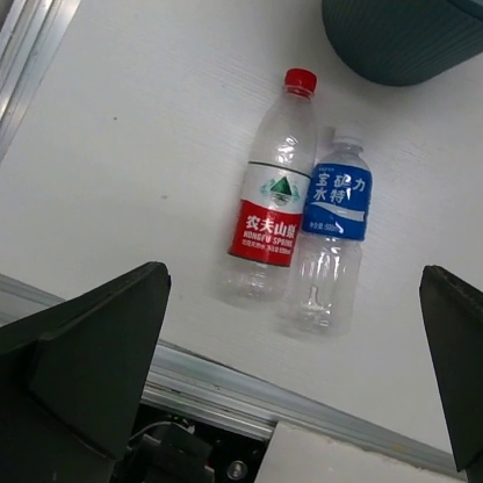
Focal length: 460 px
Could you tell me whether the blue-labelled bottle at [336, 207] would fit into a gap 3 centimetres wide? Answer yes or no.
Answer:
No.
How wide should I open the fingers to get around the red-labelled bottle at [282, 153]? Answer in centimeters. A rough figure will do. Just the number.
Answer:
6
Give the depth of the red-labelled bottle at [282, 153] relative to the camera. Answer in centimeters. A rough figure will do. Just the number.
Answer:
43
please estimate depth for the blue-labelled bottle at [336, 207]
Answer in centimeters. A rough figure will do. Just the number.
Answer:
43
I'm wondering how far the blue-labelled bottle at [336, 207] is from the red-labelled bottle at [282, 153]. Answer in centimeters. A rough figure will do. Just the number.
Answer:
7
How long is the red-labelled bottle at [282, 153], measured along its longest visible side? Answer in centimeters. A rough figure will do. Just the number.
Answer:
23
